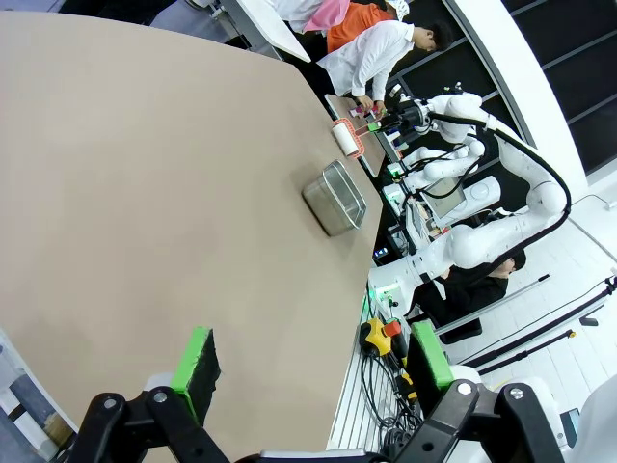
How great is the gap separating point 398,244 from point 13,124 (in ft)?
9.325

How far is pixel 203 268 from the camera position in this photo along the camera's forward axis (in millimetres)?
335

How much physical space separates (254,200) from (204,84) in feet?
0.717

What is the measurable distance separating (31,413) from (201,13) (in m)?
3.799

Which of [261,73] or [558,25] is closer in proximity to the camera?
[261,73]

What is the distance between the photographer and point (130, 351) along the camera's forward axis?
22.4 cm

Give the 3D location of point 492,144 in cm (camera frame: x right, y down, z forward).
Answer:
(252.9, -127.5, 421.4)

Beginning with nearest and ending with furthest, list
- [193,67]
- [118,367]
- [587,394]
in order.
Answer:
[118,367]
[193,67]
[587,394]

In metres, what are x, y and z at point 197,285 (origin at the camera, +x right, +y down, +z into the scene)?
(-0.103, 0.045, 0.316)

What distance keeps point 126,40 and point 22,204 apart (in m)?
0.308

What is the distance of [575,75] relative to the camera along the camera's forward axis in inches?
127.76

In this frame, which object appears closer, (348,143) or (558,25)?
(348,143)

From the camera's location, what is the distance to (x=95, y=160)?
27.1 centimetres

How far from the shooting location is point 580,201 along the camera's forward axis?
367.2 centimetres

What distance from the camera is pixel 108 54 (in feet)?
1.101

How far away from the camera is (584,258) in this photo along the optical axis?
2875 millimetres

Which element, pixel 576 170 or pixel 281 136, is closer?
pixel 281 136

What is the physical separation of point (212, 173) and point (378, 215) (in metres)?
0.735

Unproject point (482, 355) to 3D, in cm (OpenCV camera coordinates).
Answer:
(43.2, 29.0, 75.4)

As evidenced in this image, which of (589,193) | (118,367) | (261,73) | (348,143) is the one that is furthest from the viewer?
(589,193)

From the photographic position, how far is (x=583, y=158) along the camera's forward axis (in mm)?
3592

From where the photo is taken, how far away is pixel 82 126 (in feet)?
0.880
